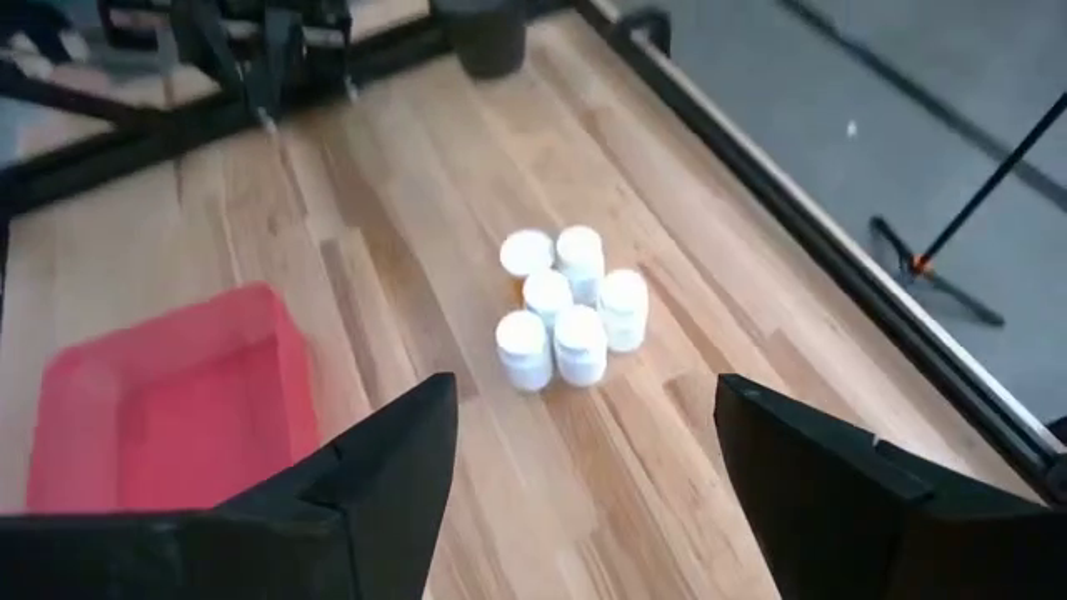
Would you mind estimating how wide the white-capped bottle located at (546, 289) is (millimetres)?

approx. 37 millimetres

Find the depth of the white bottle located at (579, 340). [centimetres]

approx. 39.1 centimetres

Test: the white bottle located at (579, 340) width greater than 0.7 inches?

yes

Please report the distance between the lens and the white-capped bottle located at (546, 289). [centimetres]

approx. 41.6 centimetres

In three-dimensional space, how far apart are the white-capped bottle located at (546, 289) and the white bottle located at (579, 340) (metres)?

approx. 0.051 metres

